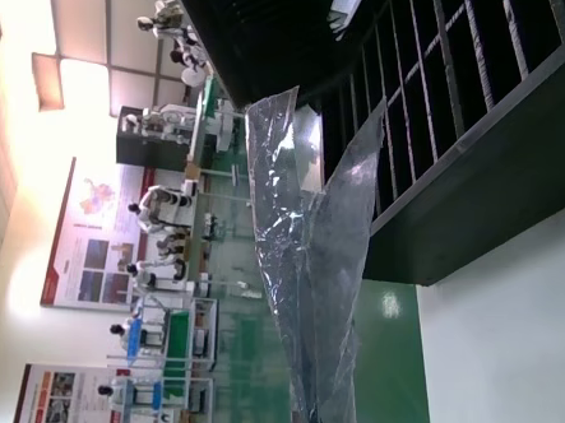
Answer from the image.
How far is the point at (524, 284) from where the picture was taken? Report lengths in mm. Roughly 497mm from the viewpoint.
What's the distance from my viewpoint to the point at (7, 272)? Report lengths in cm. 728.0cm, roughly.
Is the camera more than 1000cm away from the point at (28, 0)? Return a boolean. False
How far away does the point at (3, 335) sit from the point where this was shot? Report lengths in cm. That's 692.3cm.
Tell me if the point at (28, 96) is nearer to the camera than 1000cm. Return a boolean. True
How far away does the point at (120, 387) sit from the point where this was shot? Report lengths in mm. The depth is 6085mm.
